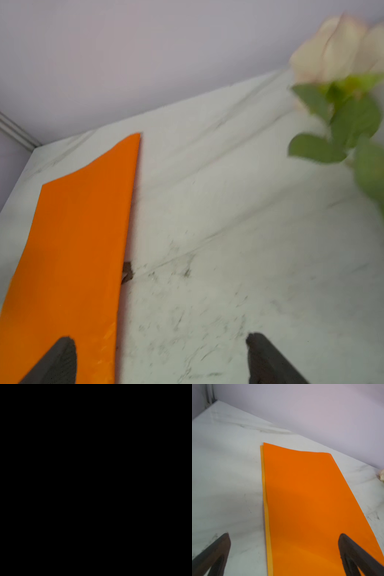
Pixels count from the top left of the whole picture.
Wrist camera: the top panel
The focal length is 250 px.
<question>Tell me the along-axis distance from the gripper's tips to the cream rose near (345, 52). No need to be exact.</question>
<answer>around 168 millimetres</answer>
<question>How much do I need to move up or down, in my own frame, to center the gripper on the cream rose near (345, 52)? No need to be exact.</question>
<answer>up: 102 millimetres</answer>
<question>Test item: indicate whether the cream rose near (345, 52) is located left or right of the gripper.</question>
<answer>right</answer>
